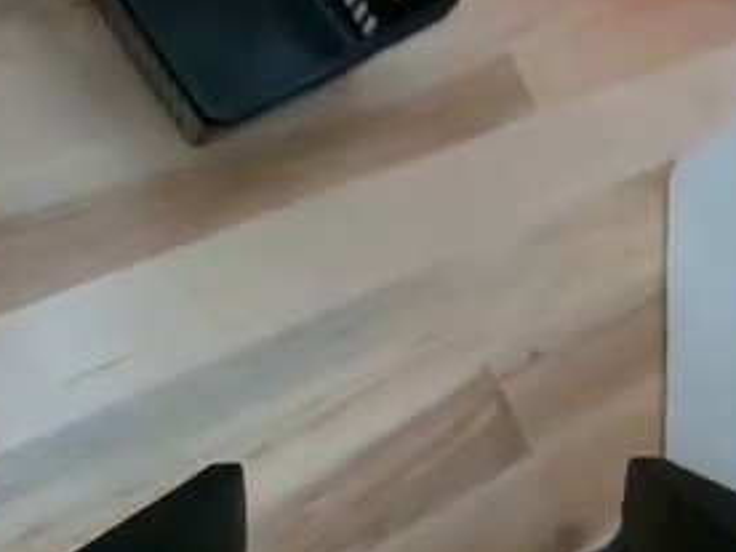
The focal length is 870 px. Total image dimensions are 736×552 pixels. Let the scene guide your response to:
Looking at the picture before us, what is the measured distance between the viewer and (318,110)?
1.193 ft

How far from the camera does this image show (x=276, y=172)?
0.348 m

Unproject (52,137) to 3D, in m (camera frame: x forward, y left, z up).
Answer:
(0.318, 0.115, 0.050)

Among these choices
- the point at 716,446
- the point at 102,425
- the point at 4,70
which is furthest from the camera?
the point at 716,446

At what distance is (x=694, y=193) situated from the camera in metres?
0.399

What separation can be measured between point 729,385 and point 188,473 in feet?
0.710

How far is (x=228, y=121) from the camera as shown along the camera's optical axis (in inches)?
11.17

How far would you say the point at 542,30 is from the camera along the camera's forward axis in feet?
1.383

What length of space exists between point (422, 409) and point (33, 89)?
0.190 metres

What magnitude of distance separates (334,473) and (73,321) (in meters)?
0.110

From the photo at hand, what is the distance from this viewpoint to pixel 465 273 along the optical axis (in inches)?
14.44

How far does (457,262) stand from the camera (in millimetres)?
367

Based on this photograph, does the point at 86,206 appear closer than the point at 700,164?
Yes

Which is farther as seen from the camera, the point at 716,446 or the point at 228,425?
the point at 716,446

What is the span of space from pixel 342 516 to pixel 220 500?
236 mm

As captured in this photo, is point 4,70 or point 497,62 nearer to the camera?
point 4,70

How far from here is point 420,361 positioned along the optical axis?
0.347 meters

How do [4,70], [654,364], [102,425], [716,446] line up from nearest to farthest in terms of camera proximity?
[102,425]
[4,70]
[716,446]
[654,364]

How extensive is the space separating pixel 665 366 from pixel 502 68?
155 mm

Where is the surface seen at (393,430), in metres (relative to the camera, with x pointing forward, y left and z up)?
(0.334, -0.010, -0.061)

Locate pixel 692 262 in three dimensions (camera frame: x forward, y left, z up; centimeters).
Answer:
(38.7, -14.4, 0.5)

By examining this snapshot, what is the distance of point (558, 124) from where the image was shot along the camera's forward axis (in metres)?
0.409

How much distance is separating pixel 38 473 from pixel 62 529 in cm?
2.0
